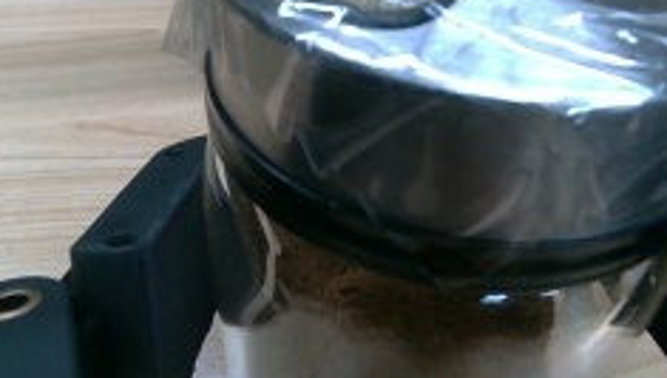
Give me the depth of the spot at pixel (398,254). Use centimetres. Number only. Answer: 6.5
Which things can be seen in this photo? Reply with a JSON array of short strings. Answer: ["clear container with brown powder", "dark lid", "clear plastic wrap", "black gripper parts", "light wooden surface"]
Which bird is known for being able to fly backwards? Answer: The hummingbird
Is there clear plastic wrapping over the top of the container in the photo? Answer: Yes, clear, shiny plastic covers the top of it.
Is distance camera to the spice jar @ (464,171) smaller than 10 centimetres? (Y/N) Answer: Y
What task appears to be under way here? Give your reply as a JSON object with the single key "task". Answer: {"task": "gripping or handling a clear container of brown powder"}
